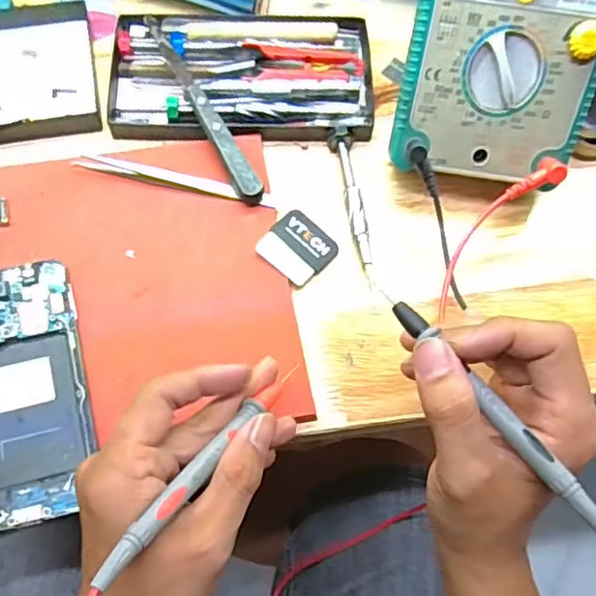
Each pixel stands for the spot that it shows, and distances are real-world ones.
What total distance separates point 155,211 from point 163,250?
28mm

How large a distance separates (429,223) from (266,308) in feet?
0.409

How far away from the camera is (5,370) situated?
32.1 centimetres

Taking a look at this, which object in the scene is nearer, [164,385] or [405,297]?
[164,385]

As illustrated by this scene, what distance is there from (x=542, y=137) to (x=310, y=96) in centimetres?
14.9

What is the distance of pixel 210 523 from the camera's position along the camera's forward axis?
9.30 inches

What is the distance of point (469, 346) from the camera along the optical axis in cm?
25.7

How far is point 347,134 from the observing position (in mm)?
410

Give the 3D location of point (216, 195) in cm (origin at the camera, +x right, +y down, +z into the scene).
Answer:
(-5.2, -6.2, 38.7)

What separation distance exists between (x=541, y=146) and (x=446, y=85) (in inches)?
2.67

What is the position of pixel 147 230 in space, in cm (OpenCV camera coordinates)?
(-9.2, -4.0, 37.2)

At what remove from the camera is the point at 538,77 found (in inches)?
14.32

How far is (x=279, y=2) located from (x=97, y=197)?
0.204m

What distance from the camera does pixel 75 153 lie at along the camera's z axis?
403 mm

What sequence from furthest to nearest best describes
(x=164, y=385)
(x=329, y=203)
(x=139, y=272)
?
(x=329, y=203)
(x=139, y=272)
(x=164, y=385)

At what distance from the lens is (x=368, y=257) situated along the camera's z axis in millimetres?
375

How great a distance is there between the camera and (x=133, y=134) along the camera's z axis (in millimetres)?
414

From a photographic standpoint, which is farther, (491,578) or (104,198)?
(104,198)

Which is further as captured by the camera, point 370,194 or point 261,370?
point 370,194

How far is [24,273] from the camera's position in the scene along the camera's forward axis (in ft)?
1.140

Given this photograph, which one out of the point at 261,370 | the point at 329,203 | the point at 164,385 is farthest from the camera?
the point at 329,203

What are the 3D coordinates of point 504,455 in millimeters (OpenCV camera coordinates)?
(90, 69, 255)

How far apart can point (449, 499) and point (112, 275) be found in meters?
0.227
